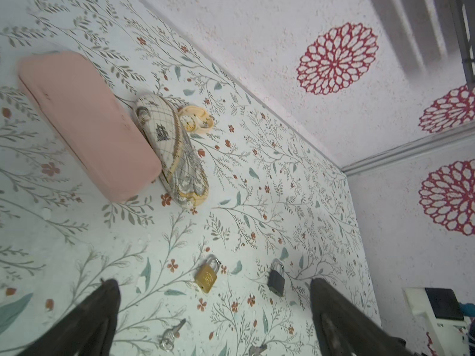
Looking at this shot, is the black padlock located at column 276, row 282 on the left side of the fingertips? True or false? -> False.
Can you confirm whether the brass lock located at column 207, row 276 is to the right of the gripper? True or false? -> False.
